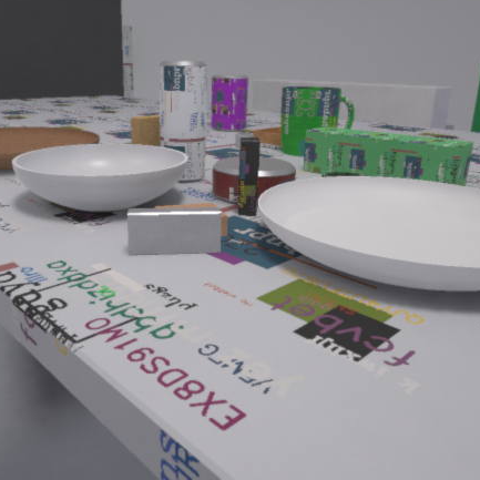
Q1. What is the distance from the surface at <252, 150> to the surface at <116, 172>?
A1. 18.2 centimeters

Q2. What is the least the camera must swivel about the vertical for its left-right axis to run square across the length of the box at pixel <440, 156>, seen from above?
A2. 53°

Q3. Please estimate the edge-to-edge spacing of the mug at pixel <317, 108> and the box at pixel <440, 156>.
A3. 5.7 centimeters

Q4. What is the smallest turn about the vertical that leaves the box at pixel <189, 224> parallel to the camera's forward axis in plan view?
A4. 79°

